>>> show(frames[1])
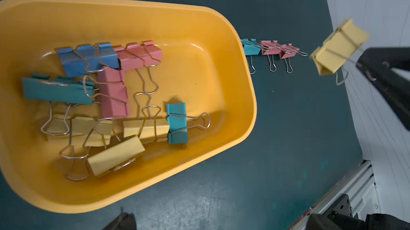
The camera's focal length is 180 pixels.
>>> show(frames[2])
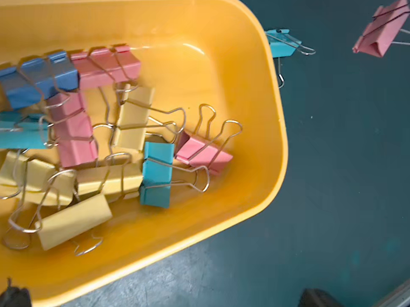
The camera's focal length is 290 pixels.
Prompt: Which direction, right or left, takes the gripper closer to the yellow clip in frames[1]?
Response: Right

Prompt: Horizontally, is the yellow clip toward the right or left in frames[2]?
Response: Left

